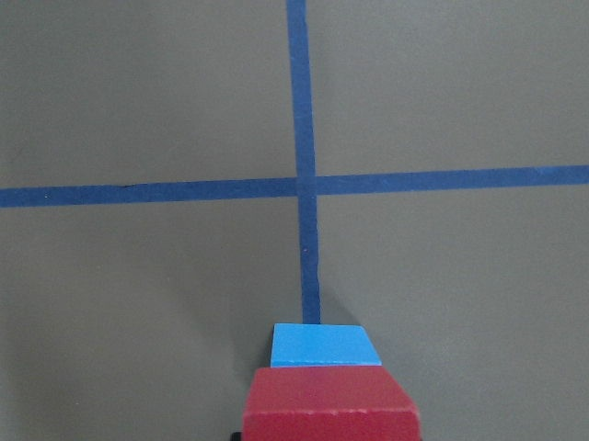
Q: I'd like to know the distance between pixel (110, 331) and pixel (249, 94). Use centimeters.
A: 14.7 cm
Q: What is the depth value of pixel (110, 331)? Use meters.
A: 0.231 m
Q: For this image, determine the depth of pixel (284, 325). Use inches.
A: 8.9 in
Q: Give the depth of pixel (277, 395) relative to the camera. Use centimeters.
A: 13.6 cm
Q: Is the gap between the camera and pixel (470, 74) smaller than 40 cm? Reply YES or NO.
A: YES
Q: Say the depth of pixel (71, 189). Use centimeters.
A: 22.4 cm
